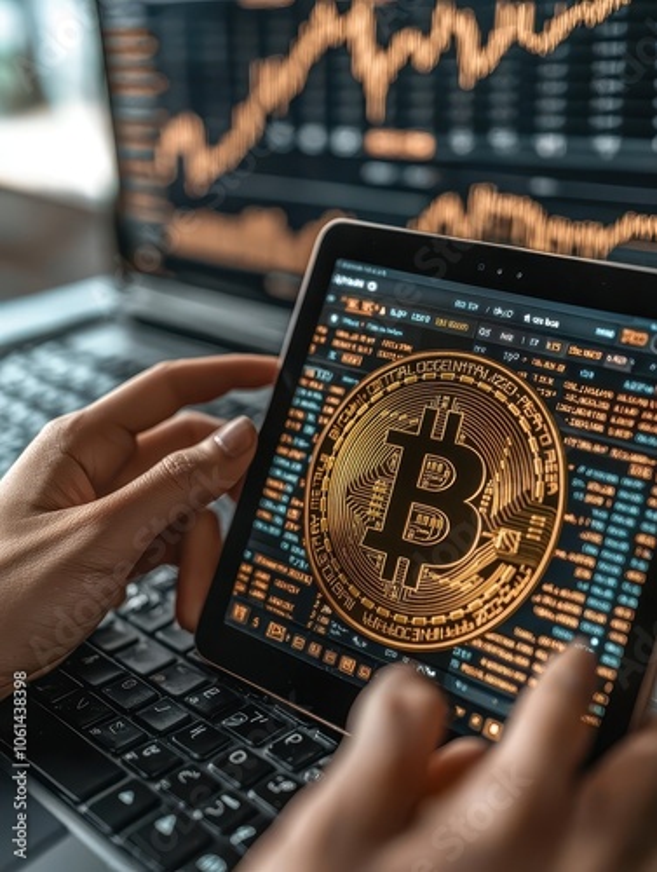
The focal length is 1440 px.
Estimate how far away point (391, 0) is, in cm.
47.9
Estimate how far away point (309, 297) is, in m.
0.383
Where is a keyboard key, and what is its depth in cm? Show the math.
Position in the image: (122, 806)
Opposite edges: (93, 820), (152, 792)
Apparent span = sqrt((152 - 93)^2 + (820 - 792)^2) = 65 px
Physical span: about 1.5 cm
Depth = focal length * physical span / apparent span = 1440 * 1.5 / 65 = 33.2 cm
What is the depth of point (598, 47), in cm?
43.4
